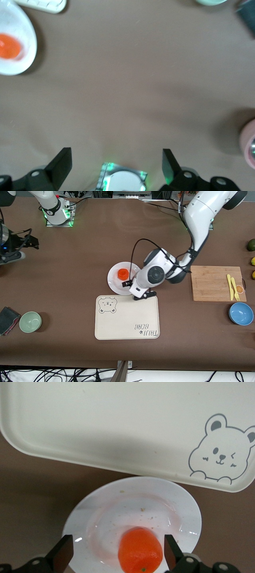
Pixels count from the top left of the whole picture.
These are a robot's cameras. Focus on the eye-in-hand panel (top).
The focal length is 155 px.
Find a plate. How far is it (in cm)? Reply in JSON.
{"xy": [18, 64], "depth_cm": 49.4}
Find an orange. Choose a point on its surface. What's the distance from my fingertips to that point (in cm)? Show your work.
Where the fingertips would meet: at (118, 152), depth ~ 16.4 cm
Orange: at (8, 46), depth ~ 44.8 cm
Ahead = object depth - fingertip depth = 44.8 - 16.4 = 28.4 cm
Right of the fingertips ~ -34.0 cm
Down from the fingertips ~ -20.6 cm
Total distance = sqrt(ahead**2 + right**2 + down**2) = sqrt(28.4**2 + (-34.0)**2 + (-20.6)**2) = 48.9 cm
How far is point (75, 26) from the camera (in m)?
0.47
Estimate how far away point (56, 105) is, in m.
0.57
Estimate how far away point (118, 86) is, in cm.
52.7
